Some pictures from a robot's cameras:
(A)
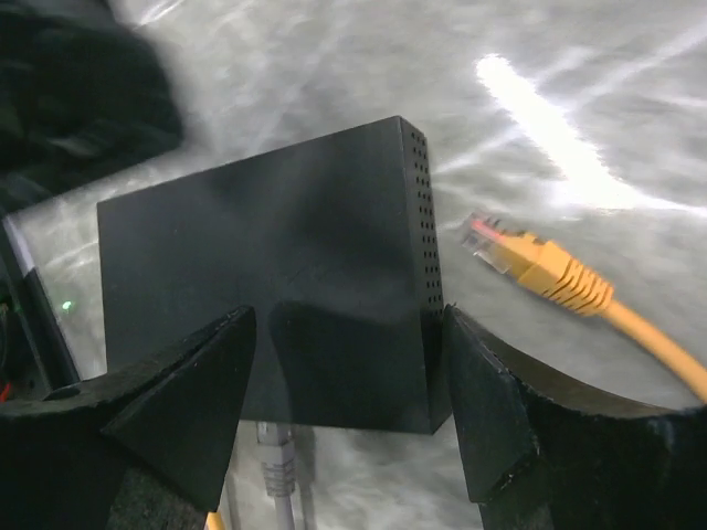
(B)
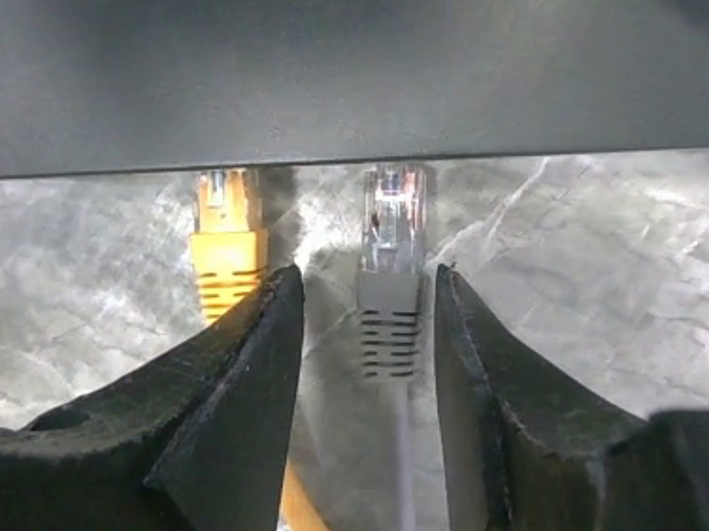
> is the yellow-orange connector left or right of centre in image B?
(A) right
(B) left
(B)
